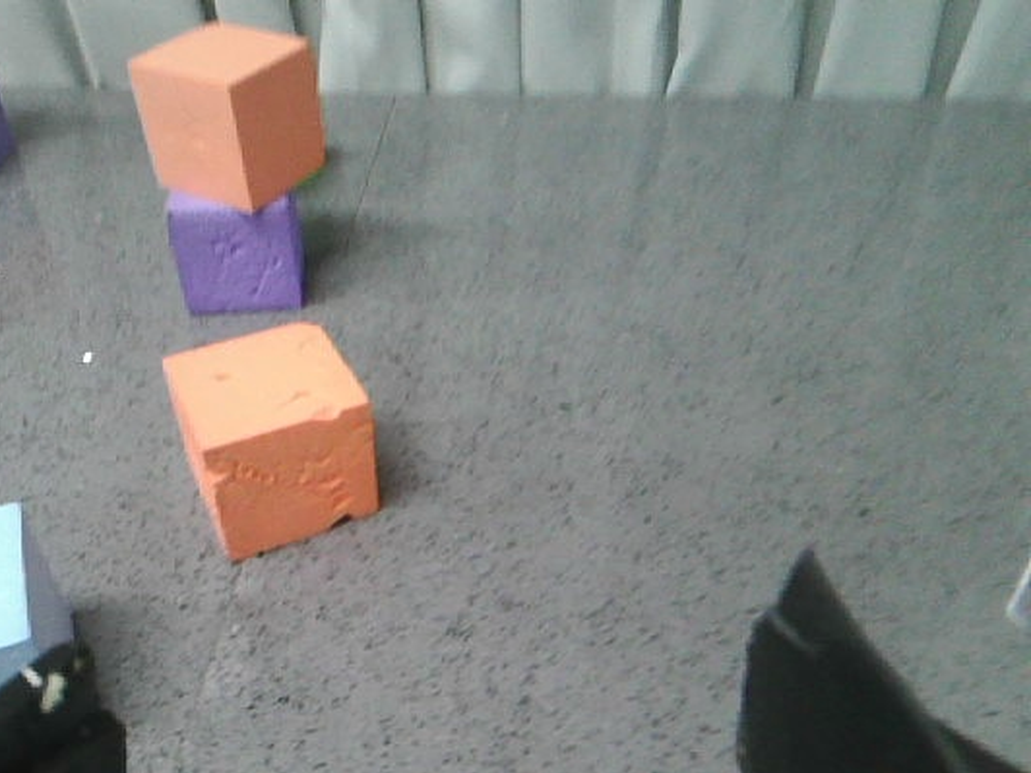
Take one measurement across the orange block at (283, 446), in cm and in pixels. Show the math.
Actual span ≈ 8.1 cm
Edge pixels: (248, 335), (312, 534)
Apparent span = √((312 − 248)² + (534 − 335)²) = 209 px
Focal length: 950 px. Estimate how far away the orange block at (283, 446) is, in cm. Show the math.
Distance from the camera = focal length × actual span / apparent span = 950 × 8.1 / 209 = 36.8 cm
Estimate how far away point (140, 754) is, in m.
0.307
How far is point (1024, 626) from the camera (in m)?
0.330
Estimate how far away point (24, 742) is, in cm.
9.1
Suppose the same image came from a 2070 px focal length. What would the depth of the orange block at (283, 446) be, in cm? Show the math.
Distance from the camera = focal length × actual span / apparent span = 2070 × 8.1 / 209 = 80.2 cm
